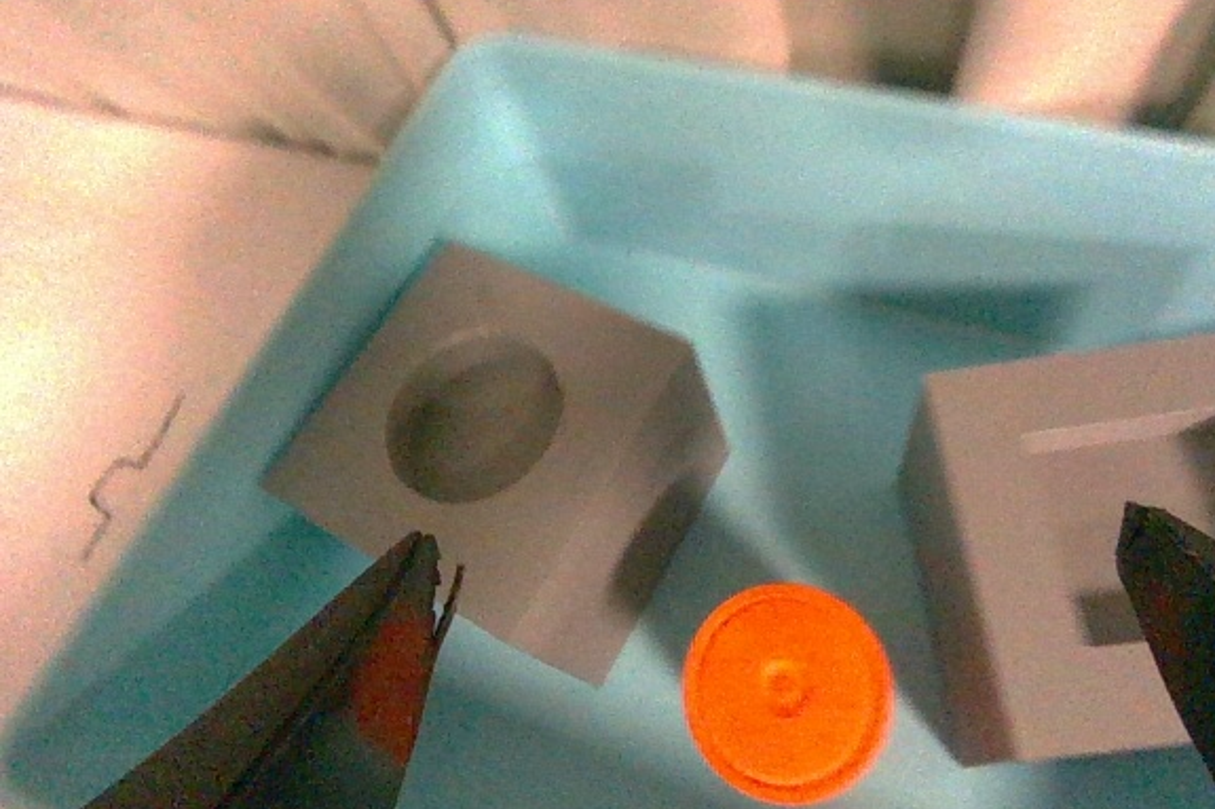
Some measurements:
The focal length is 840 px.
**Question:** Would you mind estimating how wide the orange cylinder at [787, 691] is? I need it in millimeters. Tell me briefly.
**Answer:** For the orange cylinder at [787, 691], the width is 45mm.

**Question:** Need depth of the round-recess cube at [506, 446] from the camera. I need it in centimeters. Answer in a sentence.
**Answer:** The round-recess cube at [506, 446] has a depth from the camera of 22.6cm.

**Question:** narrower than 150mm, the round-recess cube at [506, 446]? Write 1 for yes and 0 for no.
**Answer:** 1

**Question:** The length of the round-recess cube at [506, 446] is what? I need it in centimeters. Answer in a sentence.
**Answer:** In real life, the round-recess cube at [506, 446] is about 11.4cm long.

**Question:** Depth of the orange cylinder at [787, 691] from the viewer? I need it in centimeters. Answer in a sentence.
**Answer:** Seen from the camera, the orange cylinder at [787, 691] lies at a depth of 18.3cm.

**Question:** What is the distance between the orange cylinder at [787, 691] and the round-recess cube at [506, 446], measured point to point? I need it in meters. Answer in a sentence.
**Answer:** Measured in 3D, the distance from the orange cylinder at [787, 691] to the round-recess cube at [506, 446] is 0.095m.

